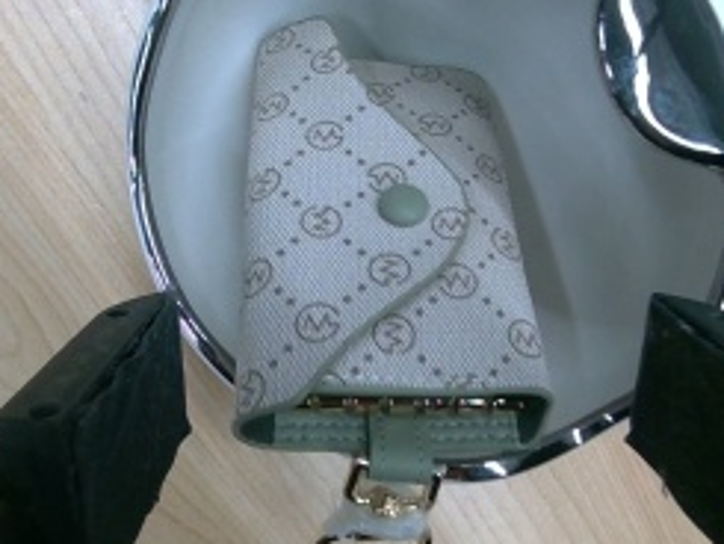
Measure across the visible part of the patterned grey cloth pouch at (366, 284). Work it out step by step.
Actual size ≈ 5.8 cm
Edges: (247, 278), (528, 293)
Apparent size = √((528 − 247)² + (293 − 278)²) = 281 px
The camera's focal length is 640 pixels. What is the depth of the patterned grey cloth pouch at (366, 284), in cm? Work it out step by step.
Distance from the camera = focal length × actual size / apparent size = 640 × 5.8 / 281 = 13.2 cm
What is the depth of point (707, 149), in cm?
10.8
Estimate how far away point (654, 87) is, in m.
0.107
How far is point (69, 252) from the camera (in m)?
0.193
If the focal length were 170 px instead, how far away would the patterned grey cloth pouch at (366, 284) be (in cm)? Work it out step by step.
Distance from the camera = focal length × actual size / apparent size = 170 × 5.8 / 281 = 3.5 cm
